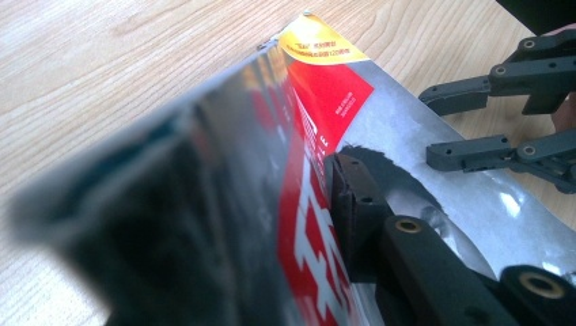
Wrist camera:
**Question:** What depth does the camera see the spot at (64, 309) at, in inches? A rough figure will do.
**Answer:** approximately 5 inches

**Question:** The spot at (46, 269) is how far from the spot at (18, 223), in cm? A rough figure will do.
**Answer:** approximately 2 centimeters

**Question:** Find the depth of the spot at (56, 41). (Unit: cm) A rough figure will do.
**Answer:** approximately 15 centimeters

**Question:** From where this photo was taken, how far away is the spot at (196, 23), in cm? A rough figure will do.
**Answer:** approximately 17 centimeters

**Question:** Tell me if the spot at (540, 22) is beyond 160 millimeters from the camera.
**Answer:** yes

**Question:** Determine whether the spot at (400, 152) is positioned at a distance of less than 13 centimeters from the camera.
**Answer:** no

